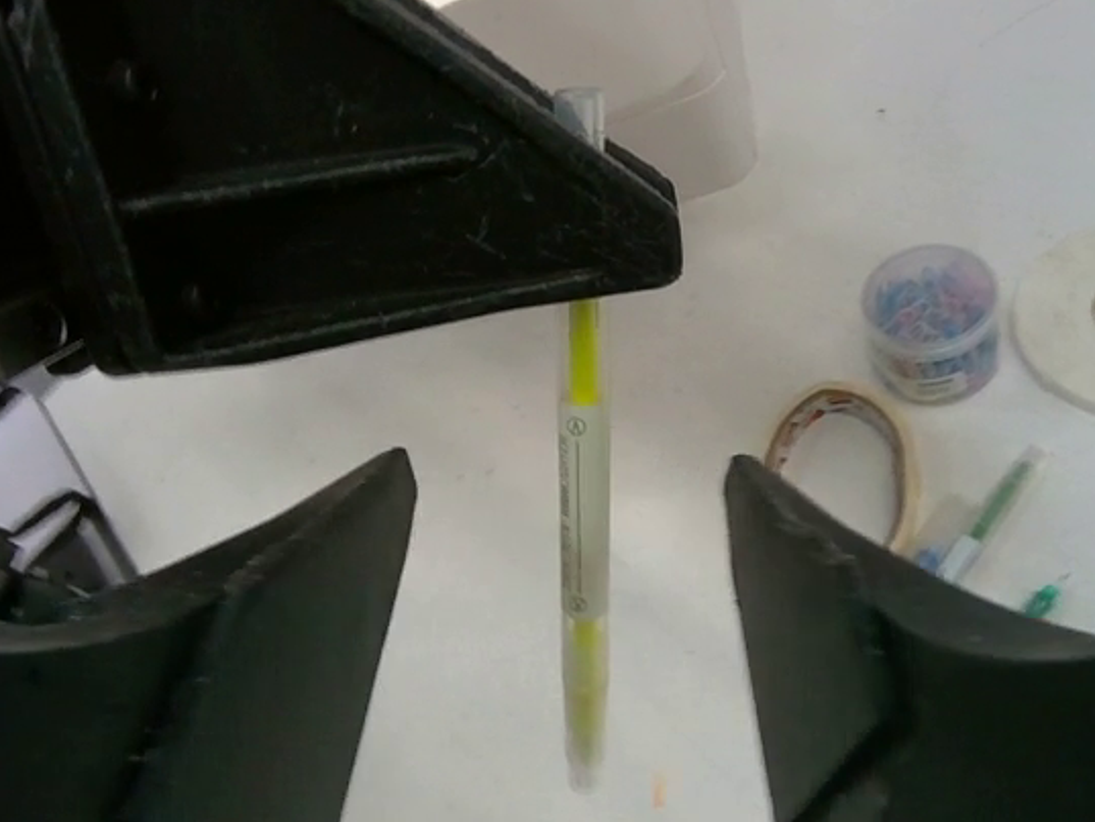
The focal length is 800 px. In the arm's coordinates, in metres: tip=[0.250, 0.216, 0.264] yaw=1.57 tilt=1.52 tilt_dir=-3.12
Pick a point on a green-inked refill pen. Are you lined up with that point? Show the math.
Green-inked refill pen: pixel (1020, 476)
Where the gripper would land if lowered straight down: (568, 474)
Error right in the image ≈ 0.111 m
Error up in the image ≈ 0.103 m
Image right, in the arm's axes = (cos(yaw), sin(yaw)) = (cos(1.57), sin(1.57)) = (0.001, 1.000)
Image up, in the arm's axes = (-sin(yaw), cos(yaw)) = (-1.000, 0.001)
Move = error right · image right + error up · image up = 0.111 · (0.001, 1.000) + 0.103 · (-1.000, 0.001) = (-0.103, 0.111) m
Goal = tip + move = (0.250, 0.216) + (-0.103, 0.111) = (0.147, 0.327) m
Distance to move = √((-0.103)² + 0.111²) = 0.151 m
Lined up (within 0.02 m)? 0.151 ≥ 0.02, so no
